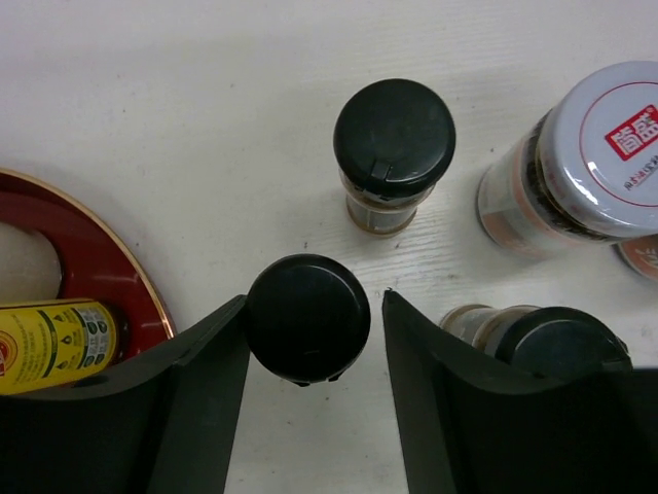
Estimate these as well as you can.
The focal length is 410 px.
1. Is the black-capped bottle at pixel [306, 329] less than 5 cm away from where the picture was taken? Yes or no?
no
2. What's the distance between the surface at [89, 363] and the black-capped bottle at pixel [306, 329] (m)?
It's about 0.139 m.
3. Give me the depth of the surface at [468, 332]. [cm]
Looks like 17.3 cm.
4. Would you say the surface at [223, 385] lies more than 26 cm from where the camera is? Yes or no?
no
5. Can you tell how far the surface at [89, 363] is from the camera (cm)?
The camera is 20.0 cm from the surface at [89, 363].
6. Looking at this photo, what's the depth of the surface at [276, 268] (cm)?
Close to 13.0 cm.
